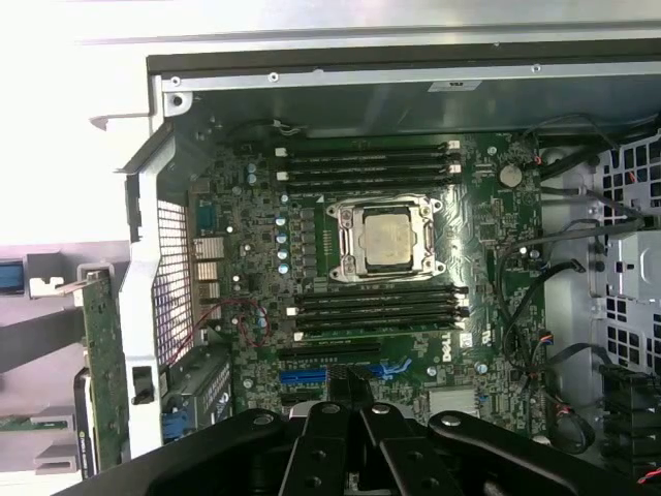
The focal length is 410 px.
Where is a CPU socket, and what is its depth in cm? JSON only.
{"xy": [386, 233], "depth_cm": 35.3}
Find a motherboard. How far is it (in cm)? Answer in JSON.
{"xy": [345, 250], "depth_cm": 35.5}
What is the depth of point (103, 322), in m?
0.31
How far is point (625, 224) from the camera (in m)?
0.30
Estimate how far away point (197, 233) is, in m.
0.34
